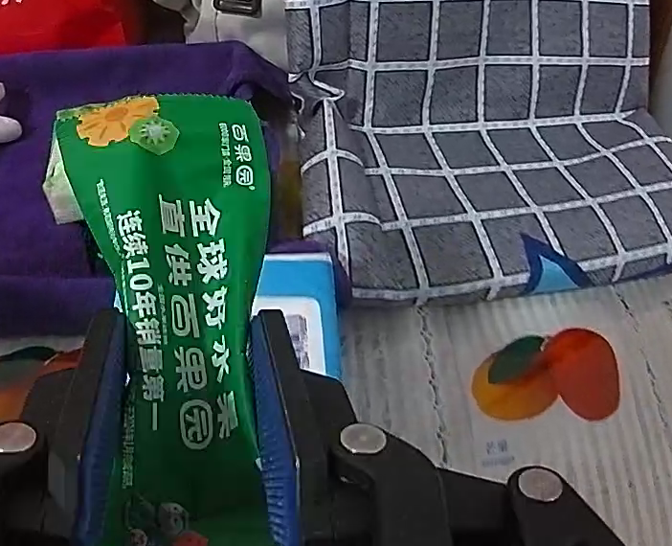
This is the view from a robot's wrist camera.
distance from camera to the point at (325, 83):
335 mm
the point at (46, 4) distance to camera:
339 mm
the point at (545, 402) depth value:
271 mm
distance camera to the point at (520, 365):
282 mm
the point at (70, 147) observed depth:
127 mm
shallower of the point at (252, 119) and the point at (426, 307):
the point at (252, 119)
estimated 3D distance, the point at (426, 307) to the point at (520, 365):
57 mm
